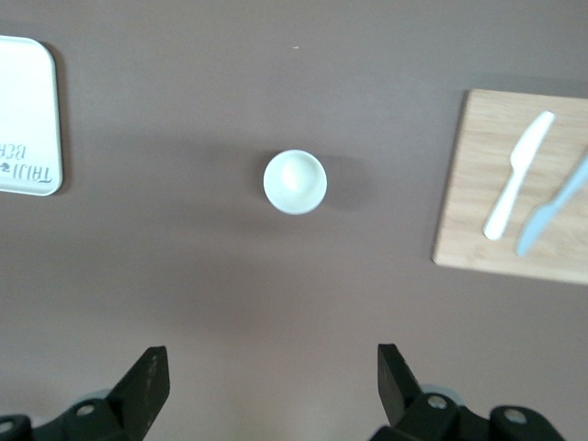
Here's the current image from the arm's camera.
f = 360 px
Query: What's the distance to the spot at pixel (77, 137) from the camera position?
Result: 0.520 meters
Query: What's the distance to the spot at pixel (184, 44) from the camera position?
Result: 0.475 meters
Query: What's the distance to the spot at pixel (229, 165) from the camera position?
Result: 0.510 meters
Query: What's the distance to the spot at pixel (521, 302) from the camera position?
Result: 0.518 meters
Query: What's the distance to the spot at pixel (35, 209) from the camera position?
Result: 0.556 meters
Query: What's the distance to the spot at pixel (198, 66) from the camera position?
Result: 0.480 meters
